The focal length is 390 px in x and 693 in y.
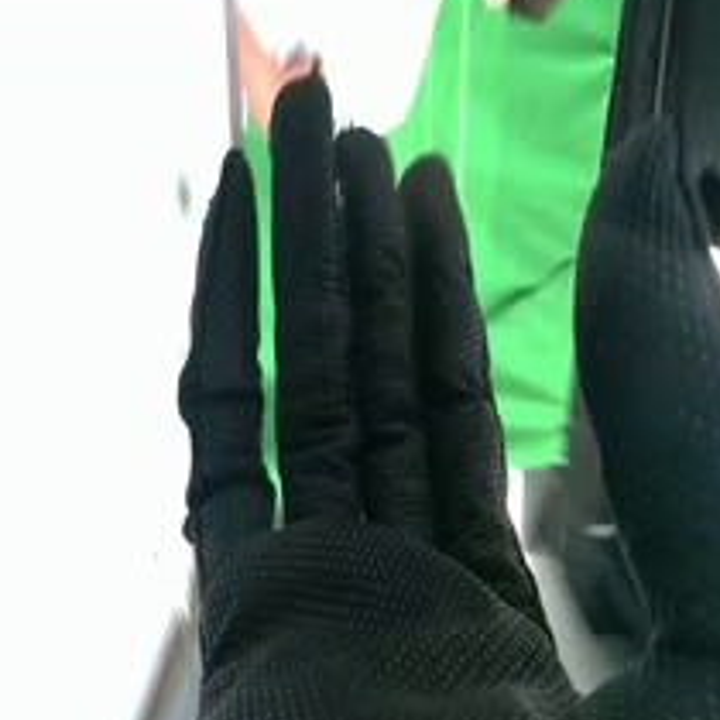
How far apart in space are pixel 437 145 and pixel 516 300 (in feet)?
1.46

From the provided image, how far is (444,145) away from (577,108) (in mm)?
472

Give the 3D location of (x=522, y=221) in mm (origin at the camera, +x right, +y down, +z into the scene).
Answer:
(591, -284, 1412)

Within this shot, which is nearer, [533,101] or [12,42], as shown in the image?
[12,42]

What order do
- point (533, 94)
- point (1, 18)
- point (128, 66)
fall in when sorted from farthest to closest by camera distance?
1. point (533, 94)
2. point (128, 66)
3. point (1, 18)

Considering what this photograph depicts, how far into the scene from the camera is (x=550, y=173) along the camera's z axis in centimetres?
138.7

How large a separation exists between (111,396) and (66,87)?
9.4 cm

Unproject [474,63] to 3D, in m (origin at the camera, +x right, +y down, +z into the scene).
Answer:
(0.394, -0.575, 1.331)

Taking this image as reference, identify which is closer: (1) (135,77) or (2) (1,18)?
(2) (1,18)

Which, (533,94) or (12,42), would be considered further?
(533,94)

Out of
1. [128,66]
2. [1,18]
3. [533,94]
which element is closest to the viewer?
[1,18]

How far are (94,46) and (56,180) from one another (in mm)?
57

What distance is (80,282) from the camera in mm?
196

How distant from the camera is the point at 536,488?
3508 millimetres

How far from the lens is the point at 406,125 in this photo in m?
1.37

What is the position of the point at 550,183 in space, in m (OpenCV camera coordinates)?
(0.682, -0.357, 1.393)

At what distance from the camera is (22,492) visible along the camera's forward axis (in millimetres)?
160

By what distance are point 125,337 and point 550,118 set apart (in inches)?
57.74

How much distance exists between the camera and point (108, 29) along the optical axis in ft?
0.72

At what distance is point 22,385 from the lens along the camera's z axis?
0.526ft

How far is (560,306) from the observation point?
1.48m

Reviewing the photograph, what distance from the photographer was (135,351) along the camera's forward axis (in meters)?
0.25

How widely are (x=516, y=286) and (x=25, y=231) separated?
4.857 ft
